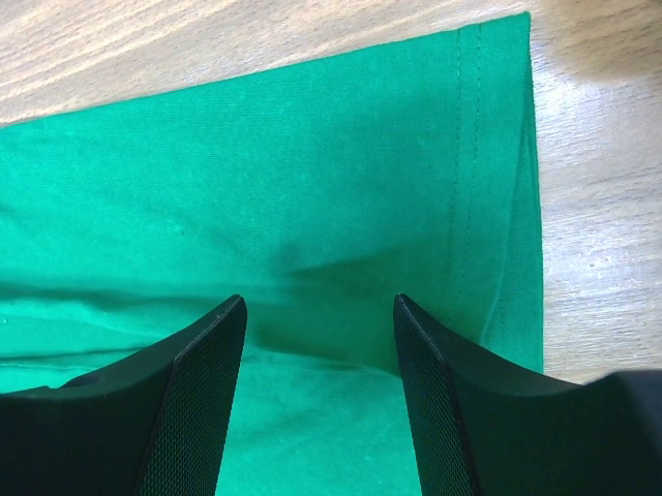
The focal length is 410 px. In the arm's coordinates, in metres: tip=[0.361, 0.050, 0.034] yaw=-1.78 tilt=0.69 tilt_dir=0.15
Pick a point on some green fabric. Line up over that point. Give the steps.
Green fabric: pixel (318, 188)
Going straight down, the gripper lands at: (329, 290)
Gap right in the picture ≈ -0.005 m
Gap up in the picture ≈ 0.041 m
Picture right, in the arm's axes = (cos(yaw), sin(yaw)) = (cos(-1.78), sin(-1.78)) = (-0.208, -0.978)
Picture up, in the arm's axes = (-sin(yaw), cos(yaw)) = (0.978, -0.208)
Move = gap right × picture right + gap up × picture up = -0.005 × (-0.208, -0.978) + 0.041 × (0.978, -0.208) = (0.041, -0.004) m
Target = tip + move = (0.361, 0.050) + (0.041, -0.004) = (0.402, 0.046) m
Length of the move = √(0.041² + (-0.004)²) = 0.041 m
Lined up before the move (within 0.02 m)? 0.041 ≥ 0.02, so no
